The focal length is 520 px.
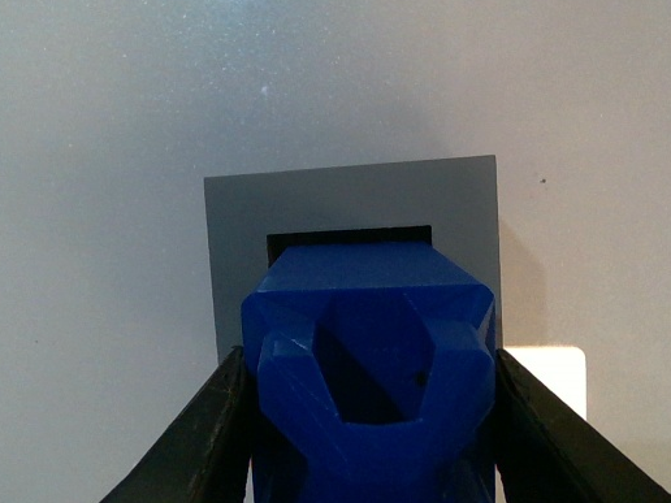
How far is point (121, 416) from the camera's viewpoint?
0.257 meters

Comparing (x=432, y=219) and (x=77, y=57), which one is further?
(x=77, y=57)

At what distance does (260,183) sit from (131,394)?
157 mm

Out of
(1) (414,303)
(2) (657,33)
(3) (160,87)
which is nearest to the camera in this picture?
(1) (414,303)

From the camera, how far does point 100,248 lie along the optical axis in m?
0.252

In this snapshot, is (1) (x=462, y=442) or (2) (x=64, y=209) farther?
(2) (x=64, y=209)

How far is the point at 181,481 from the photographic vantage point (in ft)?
0.213

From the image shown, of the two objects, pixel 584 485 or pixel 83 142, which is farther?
pixel 83 142

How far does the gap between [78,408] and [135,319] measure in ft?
0.189

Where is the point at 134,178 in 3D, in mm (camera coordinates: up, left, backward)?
(35, 96, -247)

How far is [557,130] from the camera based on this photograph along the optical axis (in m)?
0.219

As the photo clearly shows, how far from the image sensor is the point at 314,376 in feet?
0.250

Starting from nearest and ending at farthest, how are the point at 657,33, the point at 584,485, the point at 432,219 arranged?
the point at 584,485, the point at 432,219, the point at 657,33

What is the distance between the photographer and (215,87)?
23.8cm

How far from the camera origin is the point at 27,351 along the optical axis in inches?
10.30

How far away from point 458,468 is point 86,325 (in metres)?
0.227

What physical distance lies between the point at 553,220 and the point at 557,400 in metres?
0.156

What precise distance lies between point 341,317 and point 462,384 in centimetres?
2.4

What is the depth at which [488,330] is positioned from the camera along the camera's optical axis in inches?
3.63

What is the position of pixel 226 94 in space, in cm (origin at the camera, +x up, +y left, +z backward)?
(7.3, 5.0, -23.8)

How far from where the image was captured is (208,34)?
0.777 feet

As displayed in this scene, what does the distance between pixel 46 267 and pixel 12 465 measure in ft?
0.355

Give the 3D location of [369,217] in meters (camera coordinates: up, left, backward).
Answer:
(0.010, -0.010, -0.152)
